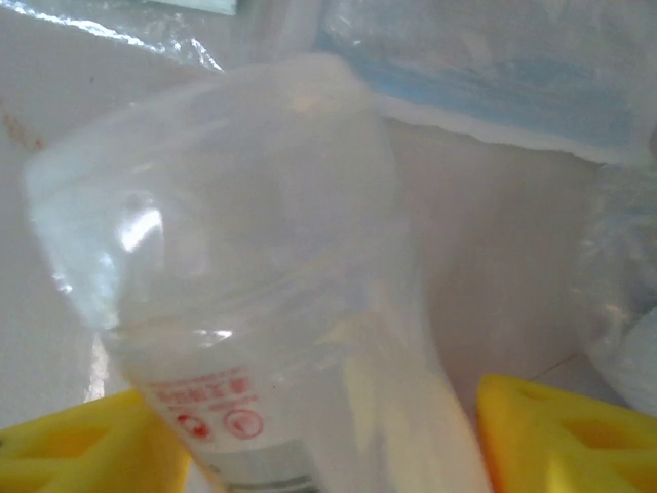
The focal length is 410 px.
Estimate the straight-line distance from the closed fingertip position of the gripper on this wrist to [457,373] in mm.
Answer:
41

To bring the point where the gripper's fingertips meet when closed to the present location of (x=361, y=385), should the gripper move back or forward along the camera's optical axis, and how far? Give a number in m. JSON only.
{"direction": "back", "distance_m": 0.028}

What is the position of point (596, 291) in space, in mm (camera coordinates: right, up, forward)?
(74, -13, 111)

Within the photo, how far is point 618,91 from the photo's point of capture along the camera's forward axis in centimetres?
9.7

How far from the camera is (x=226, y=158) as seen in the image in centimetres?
7.4

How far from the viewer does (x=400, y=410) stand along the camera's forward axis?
2.73 inches

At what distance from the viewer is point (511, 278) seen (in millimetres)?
110

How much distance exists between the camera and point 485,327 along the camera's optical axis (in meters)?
0.112

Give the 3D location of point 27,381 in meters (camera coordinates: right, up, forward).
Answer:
(-0.087, -0.039, 0.115)

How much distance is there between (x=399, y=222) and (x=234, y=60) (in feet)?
0.191

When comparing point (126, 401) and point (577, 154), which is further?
point (577, 154)

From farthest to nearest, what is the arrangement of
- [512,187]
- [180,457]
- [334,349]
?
[512,187] → [180,457] → [334,349]

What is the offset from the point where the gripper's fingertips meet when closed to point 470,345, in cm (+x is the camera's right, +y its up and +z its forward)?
(3.8, 0.7, 2.0)

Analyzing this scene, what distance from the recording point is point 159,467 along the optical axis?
76mm

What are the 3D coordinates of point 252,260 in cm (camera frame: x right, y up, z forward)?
(-1.3, -0.2, 6.6)

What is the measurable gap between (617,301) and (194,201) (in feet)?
0.374

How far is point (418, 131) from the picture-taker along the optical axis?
0.104 m

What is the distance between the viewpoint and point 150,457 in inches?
2.83

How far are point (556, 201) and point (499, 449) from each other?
64 millimetres

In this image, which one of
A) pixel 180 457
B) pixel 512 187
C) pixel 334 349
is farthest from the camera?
pixel 512 187

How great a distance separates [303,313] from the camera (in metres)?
0.065

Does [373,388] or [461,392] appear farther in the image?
[461,392]

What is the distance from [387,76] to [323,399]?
0.246ft

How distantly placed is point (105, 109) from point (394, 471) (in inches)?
4.19

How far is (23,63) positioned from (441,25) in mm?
105

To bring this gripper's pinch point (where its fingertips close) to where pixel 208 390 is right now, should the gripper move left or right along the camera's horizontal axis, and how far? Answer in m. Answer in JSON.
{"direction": "left", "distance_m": 0.019}

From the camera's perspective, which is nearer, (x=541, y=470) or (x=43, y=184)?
(x=541, y=470)
